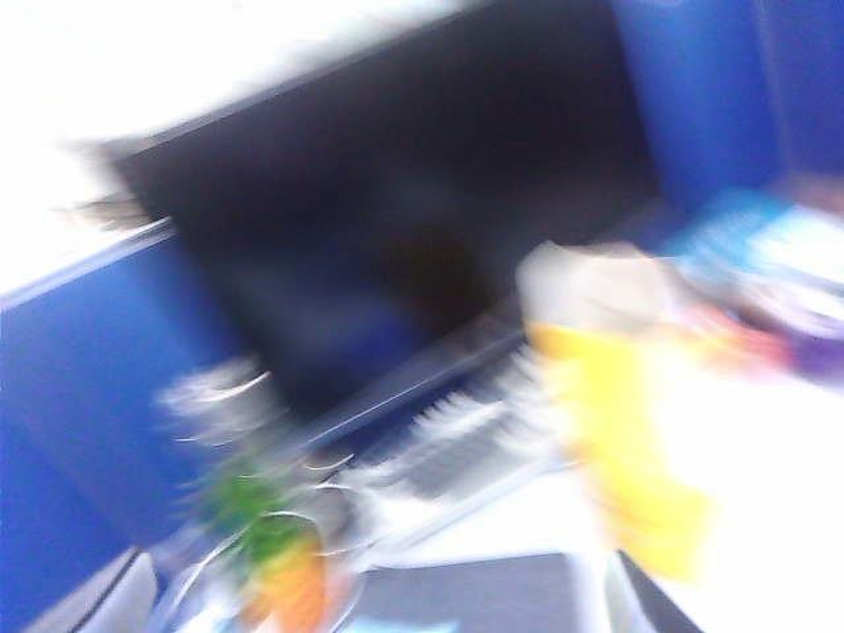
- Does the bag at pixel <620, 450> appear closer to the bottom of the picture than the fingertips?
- No.
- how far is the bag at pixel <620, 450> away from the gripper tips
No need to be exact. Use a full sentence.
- The bag at pixel <620, 450> is located 17 inches from the end effector's fingertips.
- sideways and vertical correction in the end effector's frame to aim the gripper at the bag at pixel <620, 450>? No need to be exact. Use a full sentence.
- Aligning the claw with the bag at pixel <620, 450> in the gripper's own frame takes 6 inches right and 10 inches down.
